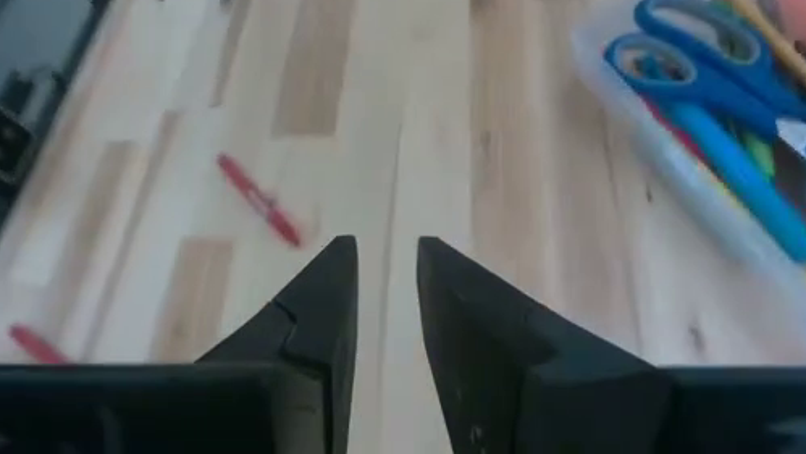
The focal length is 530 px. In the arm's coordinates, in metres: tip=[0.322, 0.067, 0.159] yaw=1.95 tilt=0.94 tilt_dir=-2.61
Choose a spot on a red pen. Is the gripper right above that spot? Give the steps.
Red pen: at (262, 202)
Spot straight below the gripper: (430, 396)
Error right in the picture ≈ -0.094 m
Error up in the picture ≈ 0.116 m
Picture right, in the arm's axes = (cos(yaw), sin(yaw)) = (cos(1.95), sin(1.95)) = (-0.370, 0.929)
Picture up, in the arm's axes = (-sin(yaw), cos(yaw)) = (-0.929, -0.370)
Move = error right * picture right + error up * picture up = -0.094 * (-0.370, 0.929) + 0.116 * (-0.929, -0.370) = (-0.073, -0.130) m
Goal = tip + move = (0.322, 0.067) + (-0.073, -0.130) = (0.249, -0.063) m
Distance to move = sqrt((-0.073)^2 + (-0.130)^2) = 0.149 m
Lined up (within 0.02 m)? 0.149 >= 0.02, so no
